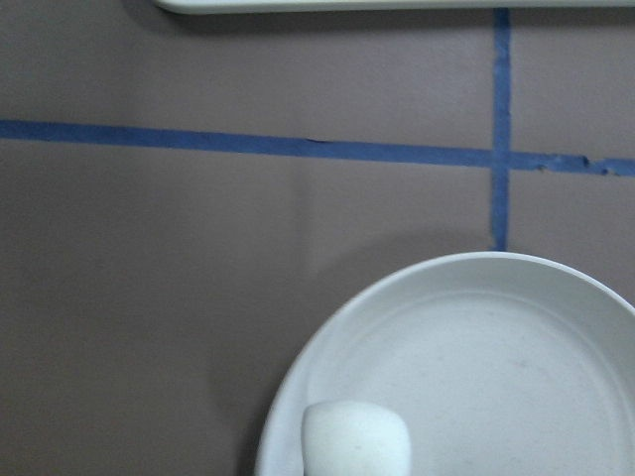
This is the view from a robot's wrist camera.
1. If I drew a straight line from the surface at (530,425) to the plate at (495,368), how long would it be?
I'd say 32 millimetres.
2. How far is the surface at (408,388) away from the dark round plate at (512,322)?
This image doesn't seem to have a dark round plate in it.
